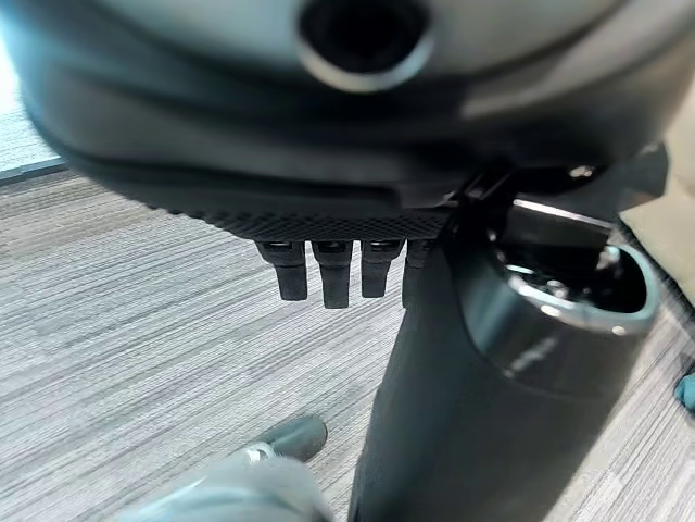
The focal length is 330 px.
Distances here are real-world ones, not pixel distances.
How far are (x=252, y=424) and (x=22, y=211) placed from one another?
559 mm

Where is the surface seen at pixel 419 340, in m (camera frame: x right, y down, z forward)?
(0.013, 0.015, 0.074)

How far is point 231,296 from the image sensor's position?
0.619 m

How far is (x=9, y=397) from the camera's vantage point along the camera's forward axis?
0.493 metres

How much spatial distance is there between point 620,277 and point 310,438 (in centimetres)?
58.3

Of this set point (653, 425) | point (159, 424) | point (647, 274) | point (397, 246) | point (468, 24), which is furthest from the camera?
point (653, 425)

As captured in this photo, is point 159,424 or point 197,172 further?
point 159,424

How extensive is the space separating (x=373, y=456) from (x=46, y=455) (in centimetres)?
65.2

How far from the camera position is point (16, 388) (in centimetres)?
49.9

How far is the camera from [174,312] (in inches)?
23.11

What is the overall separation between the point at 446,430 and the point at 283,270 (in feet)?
0.304

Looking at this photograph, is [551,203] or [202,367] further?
[202,367]

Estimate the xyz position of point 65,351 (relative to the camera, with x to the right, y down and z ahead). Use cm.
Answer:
(-48.0, 12.5, 53.1)

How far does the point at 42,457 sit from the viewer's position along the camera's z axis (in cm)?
48.3

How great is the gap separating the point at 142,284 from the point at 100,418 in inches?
8.69

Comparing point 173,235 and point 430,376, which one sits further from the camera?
point 173,235

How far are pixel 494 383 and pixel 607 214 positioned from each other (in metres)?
0.038

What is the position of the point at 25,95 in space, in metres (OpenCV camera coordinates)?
(-0.049, -0.026, 0.046)

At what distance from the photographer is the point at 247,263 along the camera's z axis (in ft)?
2.115

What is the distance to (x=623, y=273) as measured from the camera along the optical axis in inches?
2.51

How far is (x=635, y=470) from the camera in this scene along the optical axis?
71.0 cm

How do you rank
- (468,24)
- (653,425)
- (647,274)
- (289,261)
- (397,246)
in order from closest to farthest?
(468,24) → (647,274) → (397,246) → (289,261) → (653,425)

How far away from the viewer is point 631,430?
0.739 metres
